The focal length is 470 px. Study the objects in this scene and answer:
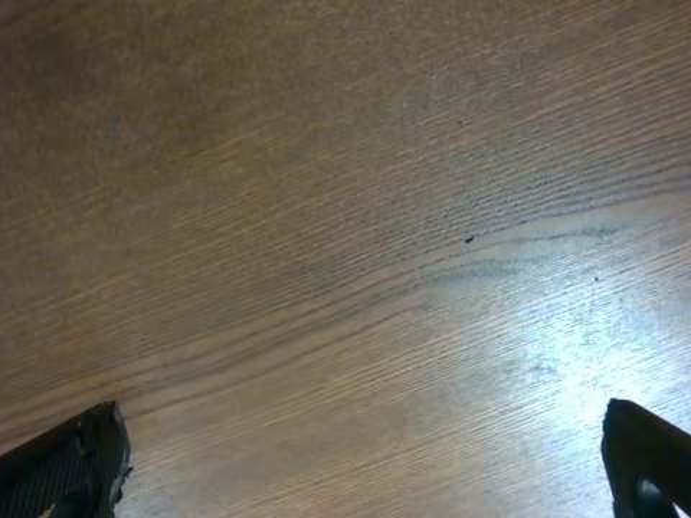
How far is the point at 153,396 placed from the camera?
0.226 metres

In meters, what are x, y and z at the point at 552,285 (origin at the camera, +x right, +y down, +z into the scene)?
(0.100, 0.013, 0.224)

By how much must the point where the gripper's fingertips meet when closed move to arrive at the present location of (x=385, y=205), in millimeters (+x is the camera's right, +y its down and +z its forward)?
(16, -58, 112)

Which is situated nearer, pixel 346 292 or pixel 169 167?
pixel 169 167

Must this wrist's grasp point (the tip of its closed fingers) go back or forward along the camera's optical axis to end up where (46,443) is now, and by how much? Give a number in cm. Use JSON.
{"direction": "back", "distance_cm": 2.0}

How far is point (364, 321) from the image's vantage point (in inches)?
8.76

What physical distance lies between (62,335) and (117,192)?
0.074 metres

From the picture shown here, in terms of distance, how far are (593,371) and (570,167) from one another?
10.8 cm

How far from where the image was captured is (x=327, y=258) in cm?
21.2

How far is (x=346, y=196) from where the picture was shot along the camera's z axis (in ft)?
0.672

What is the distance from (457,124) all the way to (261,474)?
0.649 ft

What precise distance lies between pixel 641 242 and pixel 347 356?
0.497 feet

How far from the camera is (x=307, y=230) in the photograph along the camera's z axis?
208 mm

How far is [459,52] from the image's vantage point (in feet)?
0.627

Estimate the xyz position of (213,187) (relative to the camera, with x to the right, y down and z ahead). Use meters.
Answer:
(-0.056, -0.030, 0.200)

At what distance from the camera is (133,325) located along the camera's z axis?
0.215 meters

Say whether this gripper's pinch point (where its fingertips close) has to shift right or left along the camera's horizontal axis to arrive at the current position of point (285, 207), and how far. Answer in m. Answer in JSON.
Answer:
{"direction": "left", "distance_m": 0.027}

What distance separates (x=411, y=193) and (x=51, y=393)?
19.3cm

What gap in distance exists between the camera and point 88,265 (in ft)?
0.675

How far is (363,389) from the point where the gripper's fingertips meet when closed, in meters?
0.141

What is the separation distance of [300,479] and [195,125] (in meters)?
0.183

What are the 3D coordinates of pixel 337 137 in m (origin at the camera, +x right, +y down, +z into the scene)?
(-0.003, -0.051, 0.198)

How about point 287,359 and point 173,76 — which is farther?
point 287,359

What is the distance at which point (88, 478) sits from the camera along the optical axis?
0.272 feet
